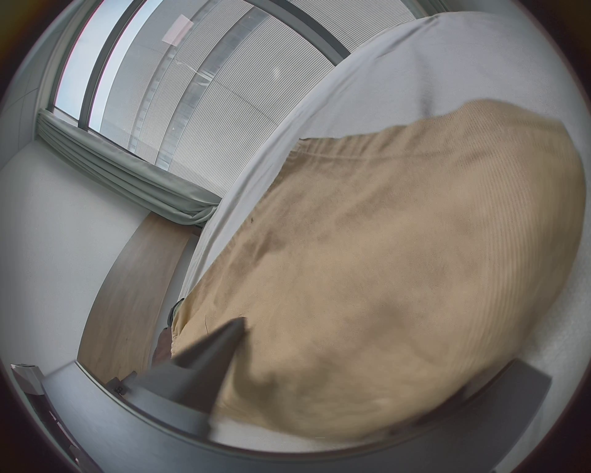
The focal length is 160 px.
farther of the surface at column 305, row 216 and the surface at column 331, row 105: The surface at column 331, row 105
Euclidean distance the surface at column 312, row 165 to the surface at column 233, row 169: 1137 mm
the surface at column 287, row 98 distance from viewpoint: 819 mm
camera range to the surface at column 312, row 165: 160 mm
the surface at column 156, row 216 camera distance: 1002 mm
camera depth of the surface at column 165, row 216: 1010 mm
